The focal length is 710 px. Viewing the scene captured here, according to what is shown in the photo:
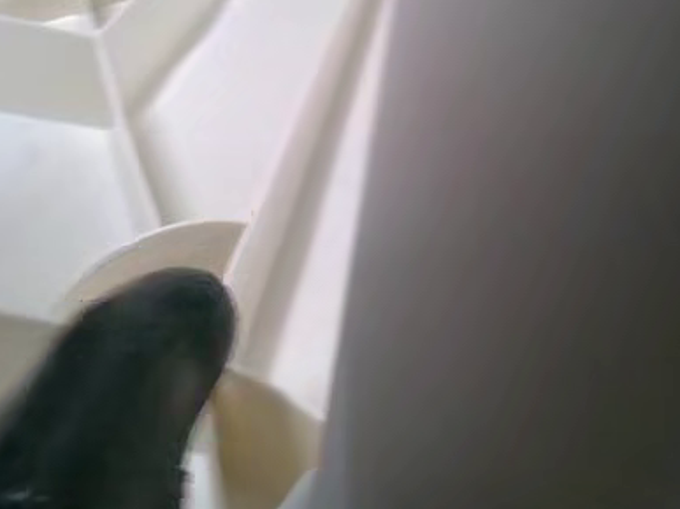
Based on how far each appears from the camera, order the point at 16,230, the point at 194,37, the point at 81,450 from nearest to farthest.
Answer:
the point at 81,450 → the point at 16,230 → the point at 194,37

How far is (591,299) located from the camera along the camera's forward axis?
0.074m

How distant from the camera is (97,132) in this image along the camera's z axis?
225 millimetres

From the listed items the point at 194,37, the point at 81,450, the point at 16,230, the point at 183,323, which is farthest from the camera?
the point at 194,37

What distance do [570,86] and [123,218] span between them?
15.4 cm

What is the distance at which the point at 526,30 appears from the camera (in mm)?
70

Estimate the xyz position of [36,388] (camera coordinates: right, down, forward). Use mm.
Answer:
(-28, 12, 68)

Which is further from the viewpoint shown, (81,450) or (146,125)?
(146,125)

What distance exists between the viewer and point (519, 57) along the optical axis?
0.070 m

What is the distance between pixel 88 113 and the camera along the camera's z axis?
0.749ft

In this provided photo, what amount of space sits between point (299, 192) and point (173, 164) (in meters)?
0.041

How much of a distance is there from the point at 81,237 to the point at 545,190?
0.149 metres

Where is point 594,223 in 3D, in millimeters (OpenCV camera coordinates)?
(27, -3, 73)

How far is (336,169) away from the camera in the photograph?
0.215 m

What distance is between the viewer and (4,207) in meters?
0.194

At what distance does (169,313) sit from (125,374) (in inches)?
0.55

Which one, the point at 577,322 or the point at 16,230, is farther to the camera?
the point at 16,230

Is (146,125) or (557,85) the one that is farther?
(146,125)

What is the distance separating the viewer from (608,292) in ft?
0.238

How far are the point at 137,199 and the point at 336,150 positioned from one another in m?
0.062

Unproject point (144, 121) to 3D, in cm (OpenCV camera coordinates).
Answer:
(-6.3, -4.3, 23.0)

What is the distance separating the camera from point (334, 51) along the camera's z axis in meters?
0.279
